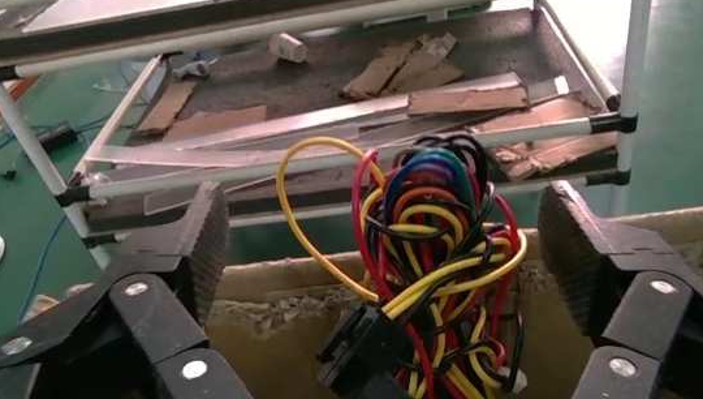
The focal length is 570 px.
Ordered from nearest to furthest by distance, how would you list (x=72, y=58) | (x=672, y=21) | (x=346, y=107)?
(x=72, y=58) → (x=346, y=107) → (x=672, y=21)

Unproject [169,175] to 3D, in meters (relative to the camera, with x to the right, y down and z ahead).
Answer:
(-0.360, -0.048, 1.118)

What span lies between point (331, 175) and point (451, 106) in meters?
0.297

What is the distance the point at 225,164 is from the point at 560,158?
0.663 metres

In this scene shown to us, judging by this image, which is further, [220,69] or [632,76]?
[220,69]

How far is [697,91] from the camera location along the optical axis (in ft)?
6.208

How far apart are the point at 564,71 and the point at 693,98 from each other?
0.897 m

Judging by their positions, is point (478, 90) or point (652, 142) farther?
point (652, 142)

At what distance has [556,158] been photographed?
3.348 ft

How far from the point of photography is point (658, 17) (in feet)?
7.658

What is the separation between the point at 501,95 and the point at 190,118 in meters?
0.756

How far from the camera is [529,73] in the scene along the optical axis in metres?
1.287

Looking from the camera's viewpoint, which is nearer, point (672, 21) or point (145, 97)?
point (145, 97)

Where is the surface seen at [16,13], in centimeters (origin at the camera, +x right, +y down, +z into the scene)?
(-60.4, -33.4, 99.4)

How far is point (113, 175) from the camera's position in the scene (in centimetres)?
121.4

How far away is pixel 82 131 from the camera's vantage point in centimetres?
255.0

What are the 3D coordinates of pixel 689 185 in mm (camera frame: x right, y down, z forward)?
(939, -39, 1582)

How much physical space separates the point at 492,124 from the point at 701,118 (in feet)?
3.420

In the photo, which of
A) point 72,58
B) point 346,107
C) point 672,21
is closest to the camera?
point 72,58

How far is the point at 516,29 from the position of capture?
1470mm

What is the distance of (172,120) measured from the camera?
56.43 inches

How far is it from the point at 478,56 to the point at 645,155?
0.689 metres

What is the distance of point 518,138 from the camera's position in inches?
39.46
